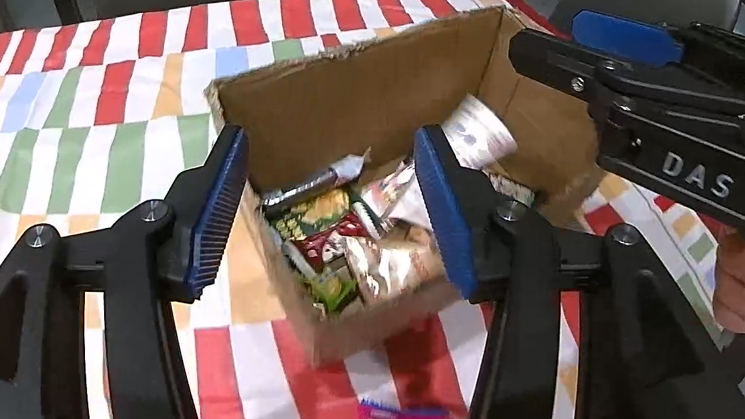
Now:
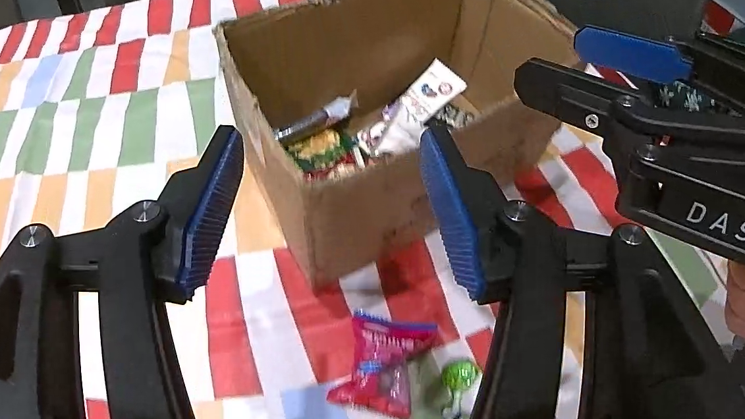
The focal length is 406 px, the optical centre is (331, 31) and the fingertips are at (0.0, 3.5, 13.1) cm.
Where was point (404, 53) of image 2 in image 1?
[424, 105]
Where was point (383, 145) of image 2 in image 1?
[396, 211]
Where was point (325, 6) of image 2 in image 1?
[340, 60]
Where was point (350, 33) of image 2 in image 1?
[367, 87]
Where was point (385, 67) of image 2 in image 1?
[402, 120]
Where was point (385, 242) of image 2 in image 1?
[394, 319]
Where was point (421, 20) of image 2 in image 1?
[447, 70]
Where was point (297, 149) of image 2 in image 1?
[300, 211]
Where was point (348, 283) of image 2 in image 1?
[353, 363]
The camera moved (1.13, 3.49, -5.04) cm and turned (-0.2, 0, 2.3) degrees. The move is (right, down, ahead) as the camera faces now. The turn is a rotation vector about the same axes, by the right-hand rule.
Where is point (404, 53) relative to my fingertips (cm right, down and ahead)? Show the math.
Same point in image 1: (424, 105)
Lens distortion: small
Without the rotation = (424, 105) rotated by (0.2, 0, -2.3) degrees = (427, 100)
Disparity in y = 100 - 53 = 47 px
Pixels from centre = 100 - 31 = 69 px
Depth = (focal length · move down - pixels from centre · move ahead) / disparity = (406 · 3.49 - 69 · (-5.04)) / 47 = (1416.94 - (-347.76)) / 47 = 1764.7 / 47 = 37.5 cm
Right of the camera = (x - centre x) · depth / focal length = (404 - 331) · 37.5 / 406 = 6.7 cm
Down from the camera = (y - centre y) · depth / focal length = (53 - 31) · 37.5 / 406 = 2.0 cm
Offset = (right, down, depth) - fingertips = (6.7, 2.0, 37.5) - (0.0, 3.5, 13.1) = (6.7, -1.5, 24.4) cm
Would the fingertips close on that exact spot? no
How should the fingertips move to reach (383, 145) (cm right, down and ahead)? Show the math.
Same point in image 1: (396, 211)
Lens distortion: too large to triangulate
Estimated depth ≈ 31.9 cm
Right of the camera ≈ 4.2 cm
Down from the camera ≈ 9.3 cm
Offset = (right, down, depth) - fingertips = (4.2, 9.3, 31.9) - (0.0, 3.5, 13.1) = (4.2, 5.8, 18.8) cm
Would the fingertips close on that exact spot? no
